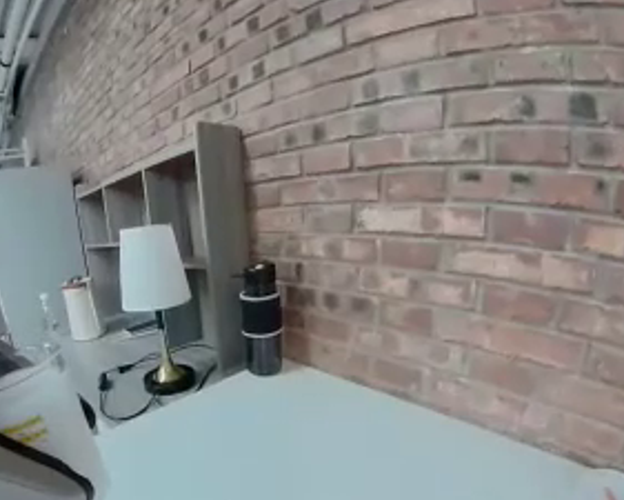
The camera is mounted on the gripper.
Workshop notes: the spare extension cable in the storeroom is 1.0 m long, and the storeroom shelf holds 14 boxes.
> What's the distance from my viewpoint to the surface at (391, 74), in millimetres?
Maybe 604 mm.
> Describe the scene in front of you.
A pale tabletop runs along a reddish brick wall. A lamp with a white shade and a dark, brass-coloured base stands near a grey wooden shelf unit, with a dark cylindrical object beside it. At the left edge there is a whitish container, and a white roll-like object stands further back.
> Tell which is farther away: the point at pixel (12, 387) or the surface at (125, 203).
The surface at (125, 203) is further.
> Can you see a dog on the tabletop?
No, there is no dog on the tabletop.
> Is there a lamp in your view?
Yes, there is.
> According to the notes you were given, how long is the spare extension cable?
1.0 m
